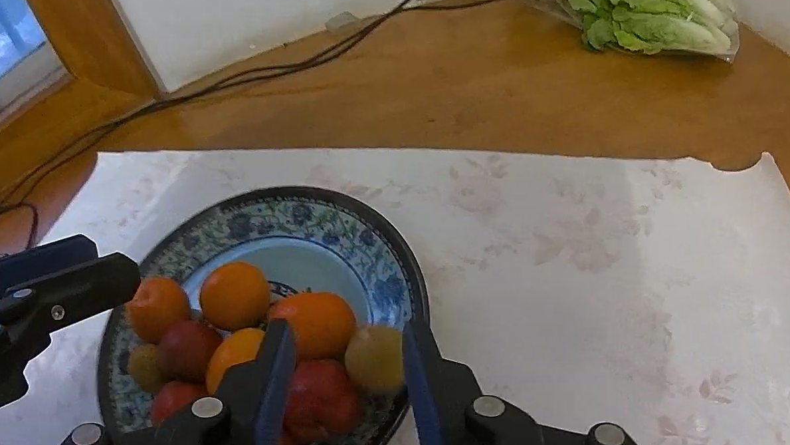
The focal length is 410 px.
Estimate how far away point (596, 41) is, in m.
0.298
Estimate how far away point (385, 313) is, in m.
0.179
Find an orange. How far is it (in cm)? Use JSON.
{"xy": [234, 295], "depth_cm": 17.8}
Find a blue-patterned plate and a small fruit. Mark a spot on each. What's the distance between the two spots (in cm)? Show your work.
Blue-patterned plate: pixel (311, 238), depth ~ 22.0 cm
Small fruit: pixel (322, 322), depth ~ 15.7 cm
Offset across the image ~ 3.3 cm
Depth offset = 22.0 - 15.7 = 6.3 cm
Total distance = sqrt(offset across the image**2 + depth offset**2) = sqrt(3.3**2 + 6.3**2) = 7.1 cm
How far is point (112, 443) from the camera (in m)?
0.066
